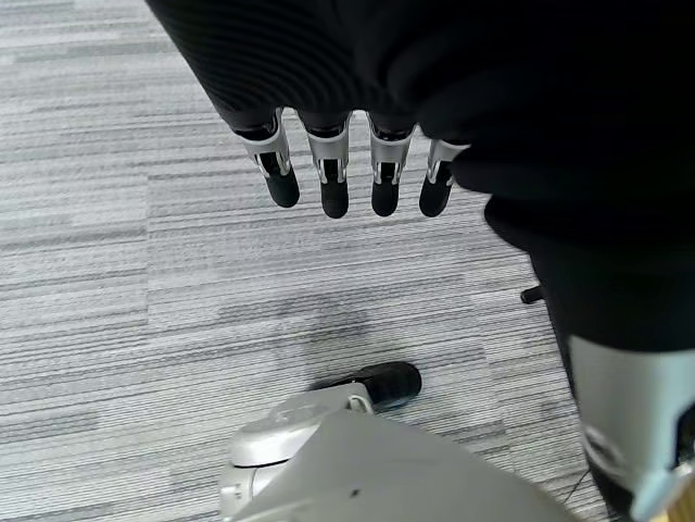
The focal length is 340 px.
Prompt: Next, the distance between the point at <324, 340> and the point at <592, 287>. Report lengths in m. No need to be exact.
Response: They're about 0.50 m apart.

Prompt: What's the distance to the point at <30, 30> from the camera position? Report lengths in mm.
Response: About 626 mm.

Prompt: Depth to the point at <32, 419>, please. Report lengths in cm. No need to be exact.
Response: It's roughly 48 cm from the lens.

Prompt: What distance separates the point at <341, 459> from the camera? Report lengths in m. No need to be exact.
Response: Its depth is about 0.18 m.

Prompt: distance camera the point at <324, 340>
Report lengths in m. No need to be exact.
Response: About 0.55 m from the camera.

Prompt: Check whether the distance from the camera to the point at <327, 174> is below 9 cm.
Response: no

